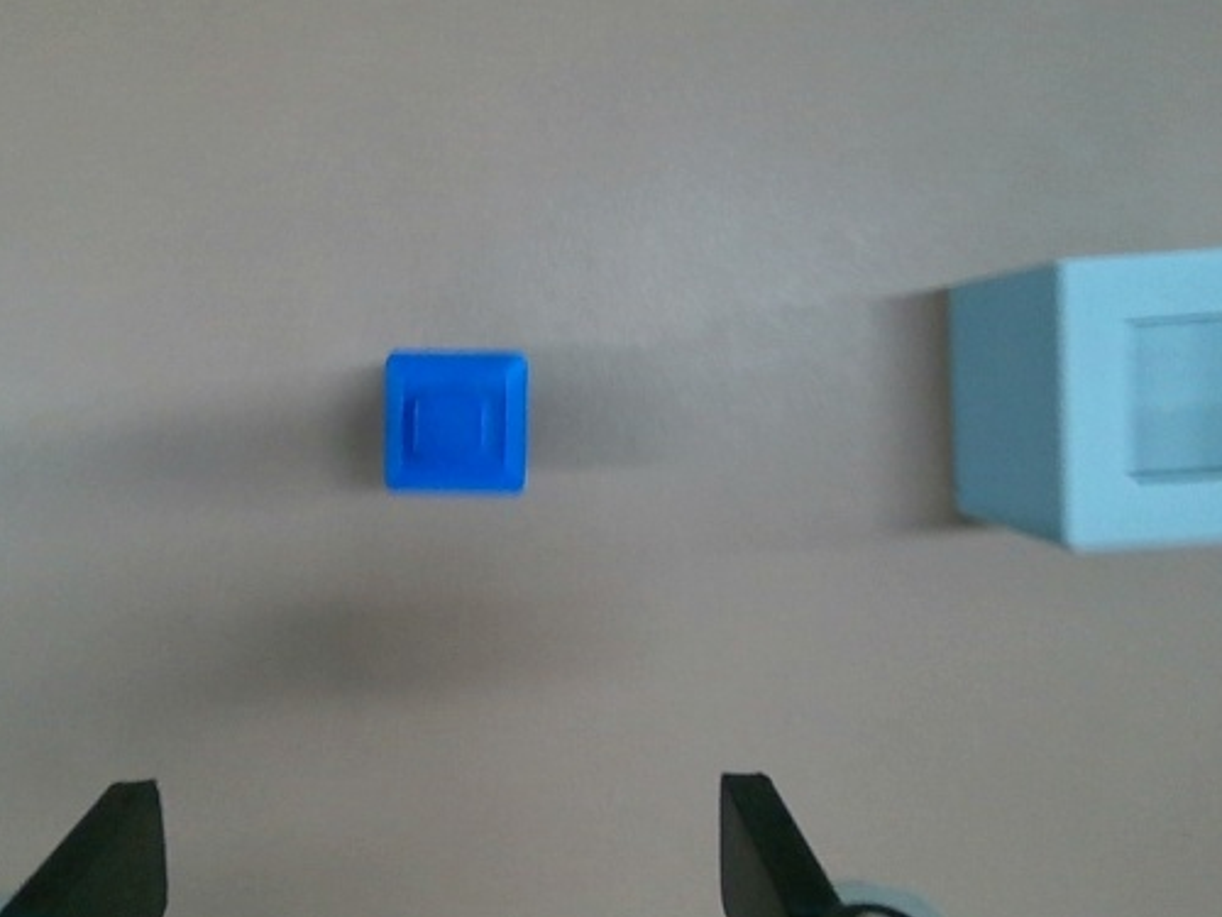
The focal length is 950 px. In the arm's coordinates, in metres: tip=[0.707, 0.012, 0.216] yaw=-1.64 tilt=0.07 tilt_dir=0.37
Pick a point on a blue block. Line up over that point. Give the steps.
Blue block: at (453, 402)
Where the gripper would land: (504, 543)
Error right in the picture ≈ -0.013 m
Error up in the picture ≈ 0.057 m
Picture right, in the arm's axes = (cos(yaw), sin(yaw)) = (cos(-1.64), sin(-1.64)) = (-0.069, -0.998)
Picture up, in the arm's axes = (-sin(yaw), cos(yaw)) = (0.998, -0.069)
Move = error right × picture right + error up × picture up = -0.013 × (-0.069, -0.998) + 0.057 × (0.998, -0.069) = (0.058, 0.009) m
Target = tip + move = (0.707, 0.012) + (0.058, 0.009) = (0.765, 0.021) m
Length of the move = √(0.058² + 0.009²) = 0.059 m
Lined up to begin with (within 0.02 m)? 0.059 ≥ 0.02, so no
